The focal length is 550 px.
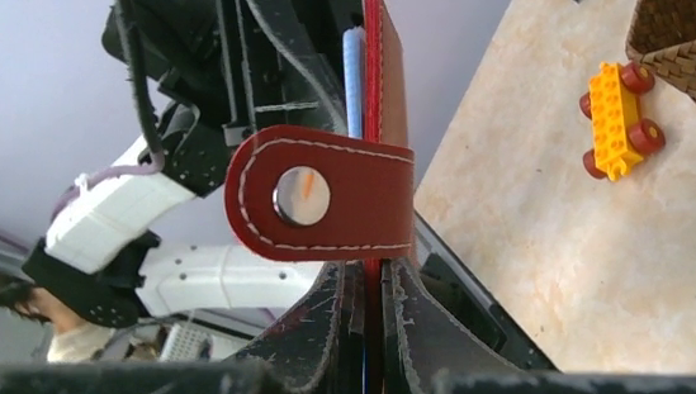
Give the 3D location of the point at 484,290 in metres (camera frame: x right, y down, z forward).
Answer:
(0.144, 0.098, 0.568)

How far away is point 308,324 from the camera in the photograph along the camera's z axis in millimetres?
90

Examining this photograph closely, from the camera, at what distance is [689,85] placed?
35.8 centimetres

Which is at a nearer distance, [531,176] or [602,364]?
[602,364]

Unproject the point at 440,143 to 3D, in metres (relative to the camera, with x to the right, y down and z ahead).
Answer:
(0.148, -0.085, 0.863)

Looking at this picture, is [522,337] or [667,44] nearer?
[667,44]

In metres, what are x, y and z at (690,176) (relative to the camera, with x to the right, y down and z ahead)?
(0.248, -0.014, 0.377)

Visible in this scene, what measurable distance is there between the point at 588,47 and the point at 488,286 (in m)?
0.269

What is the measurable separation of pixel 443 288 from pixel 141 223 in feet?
1.006

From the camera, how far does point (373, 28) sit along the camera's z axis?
132 mm

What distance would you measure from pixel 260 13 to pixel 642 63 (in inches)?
10.32

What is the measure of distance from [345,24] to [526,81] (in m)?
0.431

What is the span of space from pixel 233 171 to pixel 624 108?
0.424 metres

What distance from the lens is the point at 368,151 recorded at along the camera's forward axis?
0.107 metres

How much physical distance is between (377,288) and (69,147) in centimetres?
76.5

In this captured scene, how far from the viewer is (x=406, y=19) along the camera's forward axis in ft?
2.598

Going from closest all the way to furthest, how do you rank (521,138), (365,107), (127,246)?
(365,107) → (127,246) → (521,138)

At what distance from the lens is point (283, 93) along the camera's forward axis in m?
0.273

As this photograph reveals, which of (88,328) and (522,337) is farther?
(88,328)

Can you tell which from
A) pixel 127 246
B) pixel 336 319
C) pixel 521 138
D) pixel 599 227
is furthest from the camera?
pixel 521 138

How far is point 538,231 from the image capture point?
517 millimetres

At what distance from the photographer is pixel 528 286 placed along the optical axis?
50.5cm

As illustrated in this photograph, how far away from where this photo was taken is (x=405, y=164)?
11.8 centimetres
